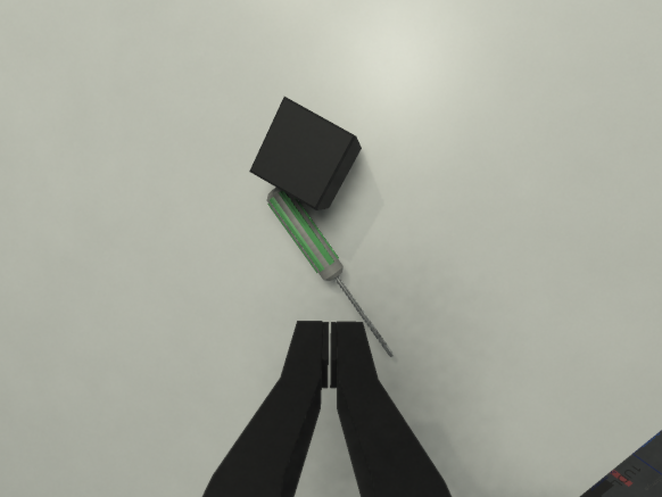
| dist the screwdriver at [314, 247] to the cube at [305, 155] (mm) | 67 |
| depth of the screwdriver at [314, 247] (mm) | 231 |
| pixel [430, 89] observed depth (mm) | 221 |
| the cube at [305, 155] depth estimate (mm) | 192 |
